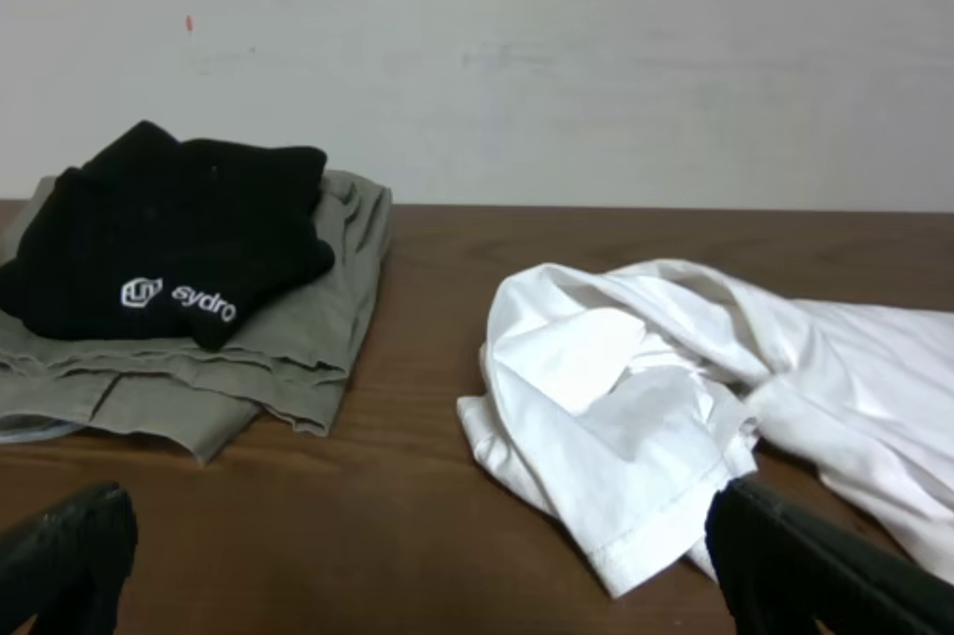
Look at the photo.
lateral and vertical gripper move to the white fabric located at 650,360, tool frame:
right: 13 centimeters, down: 11 centimeters
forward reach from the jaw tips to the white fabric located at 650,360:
22 centimeters
